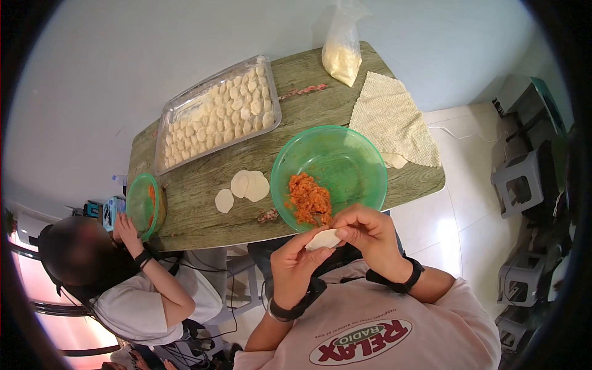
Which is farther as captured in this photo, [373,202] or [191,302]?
[191,302]

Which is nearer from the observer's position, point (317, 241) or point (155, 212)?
point (317, 241)

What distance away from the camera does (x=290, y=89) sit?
544 mm

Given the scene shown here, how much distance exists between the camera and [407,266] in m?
0.21

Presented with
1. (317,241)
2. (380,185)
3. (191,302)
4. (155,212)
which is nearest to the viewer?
(317,241)

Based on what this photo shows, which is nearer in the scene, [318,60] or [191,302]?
[191,302]

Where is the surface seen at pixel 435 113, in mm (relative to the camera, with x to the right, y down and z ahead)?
(1086, -486, 1076)

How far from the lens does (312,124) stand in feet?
1.62

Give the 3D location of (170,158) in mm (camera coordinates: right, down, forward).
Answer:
(-417, -66, 553)

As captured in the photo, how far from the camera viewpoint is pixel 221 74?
613mm

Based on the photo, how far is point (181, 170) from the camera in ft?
1.83

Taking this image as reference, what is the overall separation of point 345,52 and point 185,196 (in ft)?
2.19

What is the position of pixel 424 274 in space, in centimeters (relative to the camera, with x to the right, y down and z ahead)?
(21.2, 15.5, 21.9)

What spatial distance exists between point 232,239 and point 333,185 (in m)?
0.29

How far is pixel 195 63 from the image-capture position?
59.6 centimetres

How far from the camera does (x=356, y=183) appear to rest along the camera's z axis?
16.65 inches

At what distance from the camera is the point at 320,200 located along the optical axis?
1.349 feet

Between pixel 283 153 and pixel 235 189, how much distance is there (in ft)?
0.59

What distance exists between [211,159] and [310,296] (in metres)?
0.46

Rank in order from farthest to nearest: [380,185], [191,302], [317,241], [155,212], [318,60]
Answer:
[318,60] > [155,212] > [191,302] > [380,185] > [317,241]

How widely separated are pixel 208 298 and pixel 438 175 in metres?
0.83

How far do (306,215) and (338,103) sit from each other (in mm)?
321

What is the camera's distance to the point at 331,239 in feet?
0.81
